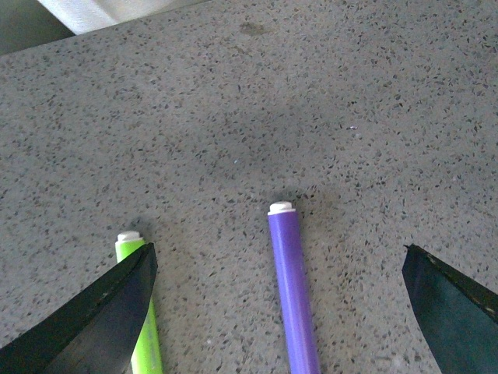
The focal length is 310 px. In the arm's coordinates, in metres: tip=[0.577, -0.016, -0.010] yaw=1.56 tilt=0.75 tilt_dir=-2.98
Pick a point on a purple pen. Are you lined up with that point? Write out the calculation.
Purple pen: at (292, 288)
Where the gripper would land, going straight down: (281, 258)
Gap right in the picture ~ 0.005 m
Gap up in the picture ~ -0.015 m
Picture right, in the arm's axes = (cos(yaw), sin(yaw)) = (cos(1.56), sin(1.56)) = (0.011, 1.000)
Picture up, in the arm's axes = (-sin(yaw), cos(yaw)) = (-1.000, 0.011)
Move = gap right * picture right + gap up * picture up = 0.005 * (0.011, 1.000) + (-0.015) * (-1.000, 0.011) = (0.015, 0.005) m
New position = tip + move = (0.577, -0.016) + (0.015, 0.005) = (0.592, -0.011) m
Distance to move = sqrt(0.015**2 + 0.005**2) = 0.016 m
Lined up (within 0.02 m)? 0.016 < 0.02, so yes
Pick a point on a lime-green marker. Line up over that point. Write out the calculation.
Lime-green marker: at (152, 351)
Where the gripper would land, going straight down: (281, 258)
Gap right in the picture ~ -0.068 m
Gap up in the picture ~ -0.050 m
Picture right, in the arm's axes = (cos(yaw), sin(yaw)) = (cos(1.56), sin(1.56)) = (0.011, 1.000)
Picture up, in the arm's axes = (-sin(yaw), cos(yaw)) = (-1.000, 0.011)
Move = gap right * picture right + gap up * picture up = -0.068 * (0.011, 1.000) + (-0.050) * (-1.000, 0.011) = (0.049, -0.069) m
New position = tip + move = (0.577, -0.016) + (0.049, -0.069) = (0.626, -0.085) m
Distance to move = sqrt(0.049**2 + (-0.069)**2) = 0.085 m
Lined up before the move (within 0.02 m)? 0.085 >= 0.02, so no
